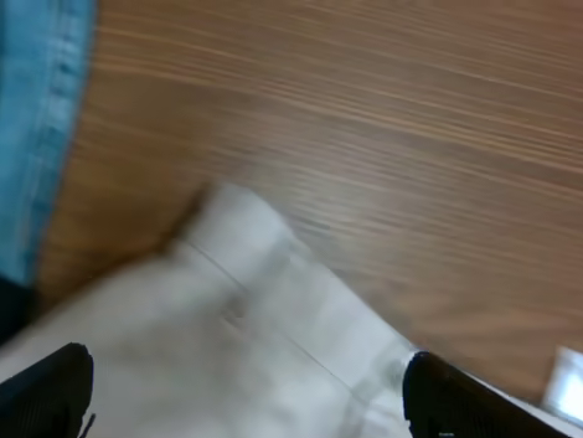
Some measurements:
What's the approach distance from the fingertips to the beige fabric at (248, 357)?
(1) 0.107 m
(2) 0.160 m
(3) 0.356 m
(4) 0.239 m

1

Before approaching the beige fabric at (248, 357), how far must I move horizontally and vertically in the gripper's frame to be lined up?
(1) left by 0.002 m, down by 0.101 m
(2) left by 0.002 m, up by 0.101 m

1

